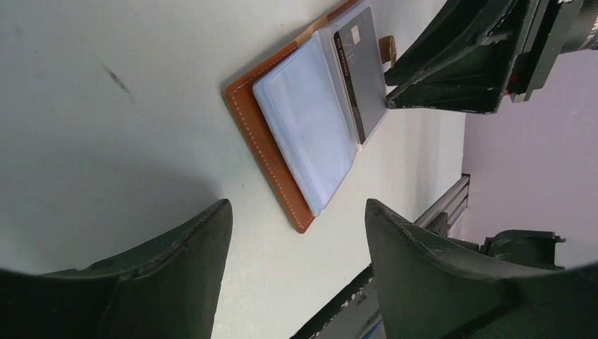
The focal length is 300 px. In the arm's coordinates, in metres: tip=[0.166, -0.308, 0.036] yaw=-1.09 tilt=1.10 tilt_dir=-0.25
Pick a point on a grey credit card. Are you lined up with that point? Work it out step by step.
Grey credit card: at (355, 40)
Going straight down, the gripper lands at: (254, 197)
Error right in the picture ≈ 0.082 m
Error up in the picture ≈ 0.096 m
Picture right, in the arm's axes = (cos(yaw), sin(yaw)) = (cos(-1.09), sin(-1.09)) = (0.462, -0.887)
Picture up, in the arm's axes = (-sin(yaw), cos(yaw)) = (0.887, 0.462)
Move = error right · picture right + error up · picture up = 0.082 · (0.462, -0.887) + 0.096 · (0.887, 0.462) = (0.123, -0.028) m
Target = tip + move = (0.166, -0.308) + (0.123, -0.028) = (0.289, -0.336) m
Length of the move = √(0.123² + (-0.028)²) = 0.126 m
Lined up (within 0.02 m)? 0.126 ≥ 0.02, so no
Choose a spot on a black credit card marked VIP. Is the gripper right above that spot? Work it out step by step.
Black credit card marked VIP: at (343, 61)
Going straight down, the gripper lands at: (254, 197)
Error right in the picture ≈ 0.069 m
Error up in the picture ≈ 0.080 m
Picture right, in the arm's axes = (cos(yaw), sin(yaw)) = (cos(-1.09), sin(-1.09)) = (0.462, -0.887)
Picture up, in the arm's axes = (-sin(yaw), cos(yaw)) = (0.887, 0.462)
Move = error right · picture right + error up · picture up = 0.069 · (0.462, -0.887) + 0.080 · (0.887, 0.462) = (0.103, -0.024) m
Target = tip + move = (0.166, -0.308) + (0.103, -0.024) = (0.269, -0.332) m
Length of the move = √(0.103² + (-0.024)²) = 0.106 m
Lined up (within 0.02 m)? 0.106 ≥ 0.02, so no
